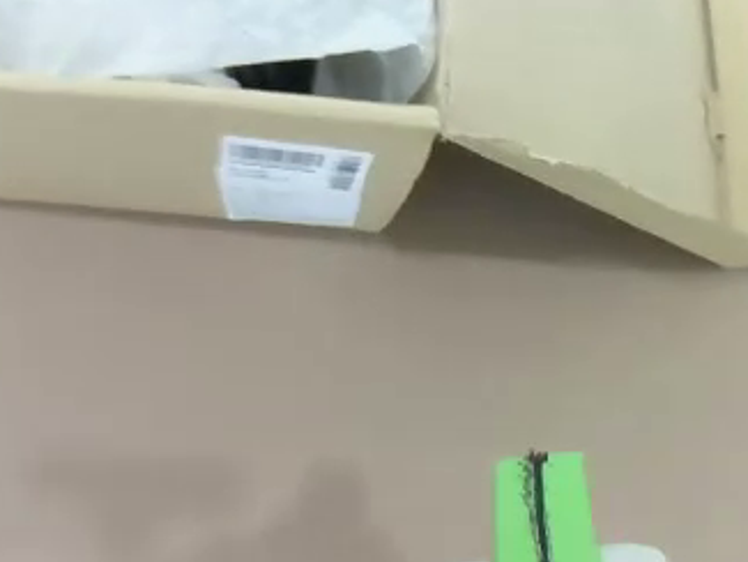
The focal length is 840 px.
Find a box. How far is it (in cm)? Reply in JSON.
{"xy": [615, 63], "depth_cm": 34.9}
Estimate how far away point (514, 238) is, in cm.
38.2
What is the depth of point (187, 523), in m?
0.307
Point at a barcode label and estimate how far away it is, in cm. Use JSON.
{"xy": [275, 183], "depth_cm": 28.8}
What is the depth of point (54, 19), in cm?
24.8
